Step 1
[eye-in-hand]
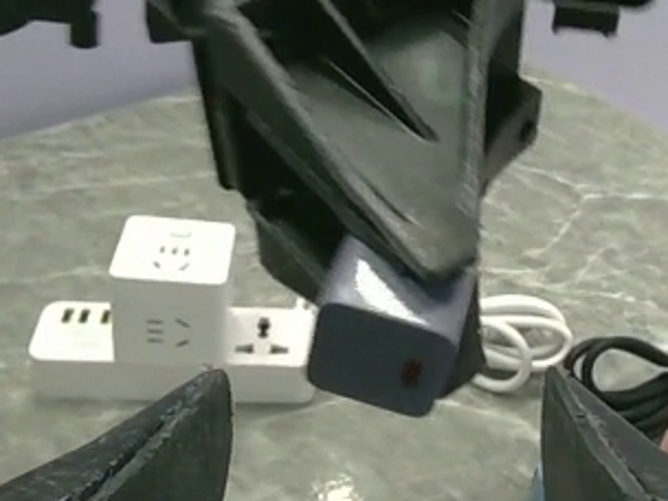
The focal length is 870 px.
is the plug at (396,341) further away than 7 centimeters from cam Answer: Yes.
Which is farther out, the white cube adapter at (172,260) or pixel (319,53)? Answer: It would be the white cube adapter at (172,260).
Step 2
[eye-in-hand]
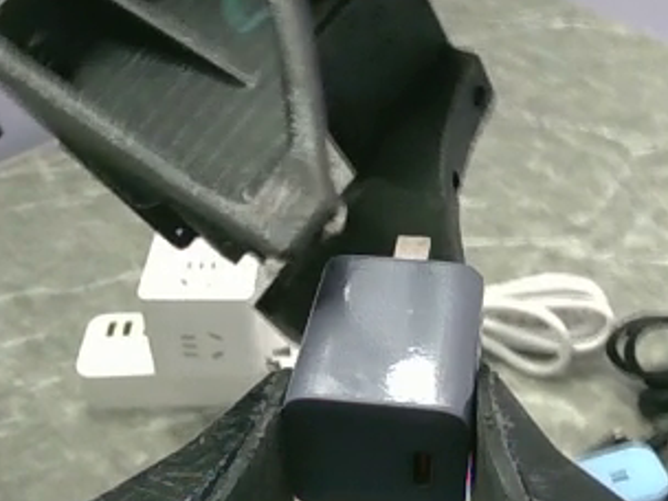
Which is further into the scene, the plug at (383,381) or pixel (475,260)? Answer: That's pixel (475,260).
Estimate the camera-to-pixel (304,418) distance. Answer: The camera is 12.6 centimeters from pixel (304,418).
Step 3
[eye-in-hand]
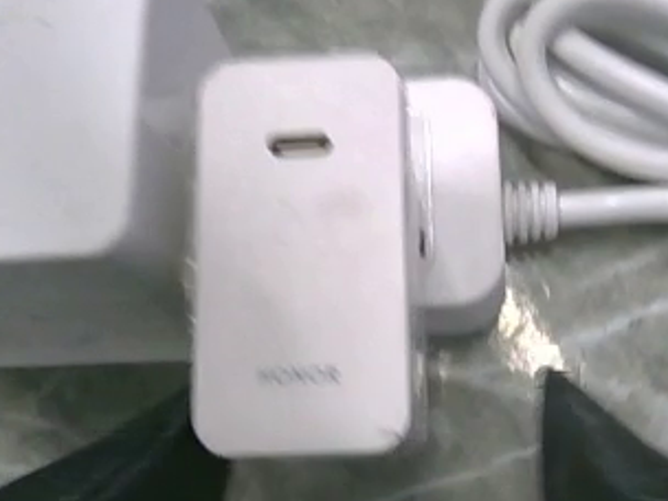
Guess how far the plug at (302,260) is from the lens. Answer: Maybe 11.7 centimeters.
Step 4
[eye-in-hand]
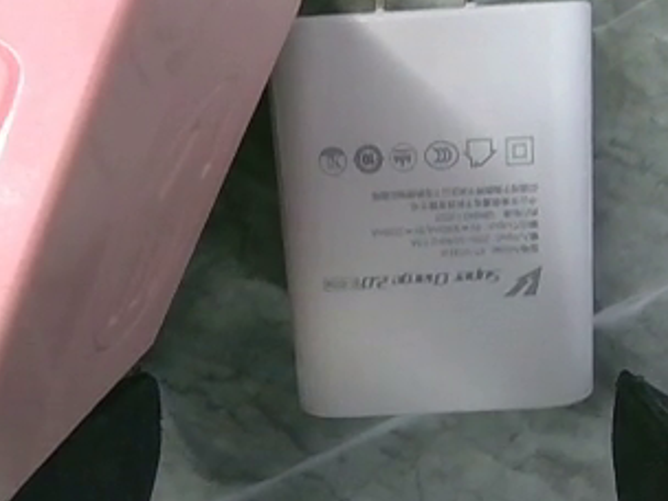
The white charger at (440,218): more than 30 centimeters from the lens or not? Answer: No.
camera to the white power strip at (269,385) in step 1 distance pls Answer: I'd estimate 49.8 centimeters.
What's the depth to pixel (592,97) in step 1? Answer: The depth is 85.5 centimeters.
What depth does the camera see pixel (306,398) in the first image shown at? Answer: 50.7 centimeters.
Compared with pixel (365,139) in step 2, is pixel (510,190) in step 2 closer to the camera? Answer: No.
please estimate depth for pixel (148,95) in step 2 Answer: 16.2 centimeters.
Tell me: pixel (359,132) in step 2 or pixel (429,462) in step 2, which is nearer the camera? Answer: Pixel (429,462) in step 2 is in front.
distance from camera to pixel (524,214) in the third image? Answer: 18.3 centimeters or so.
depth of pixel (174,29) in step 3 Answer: The depth is 13.6 centimeters.
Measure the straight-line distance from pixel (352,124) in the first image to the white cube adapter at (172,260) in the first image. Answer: Estimated: 28.5 centimeters.
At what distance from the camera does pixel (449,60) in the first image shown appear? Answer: Roughly 20.6 centimeters from the viewpoint.
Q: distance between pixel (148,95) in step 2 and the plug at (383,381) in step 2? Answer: About 7.2 centimeters, straight-line.
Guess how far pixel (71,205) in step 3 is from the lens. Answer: Around 11.7 centimeters.
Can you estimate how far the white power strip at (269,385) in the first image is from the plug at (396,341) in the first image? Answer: Best guess: 34.0 centimeters.
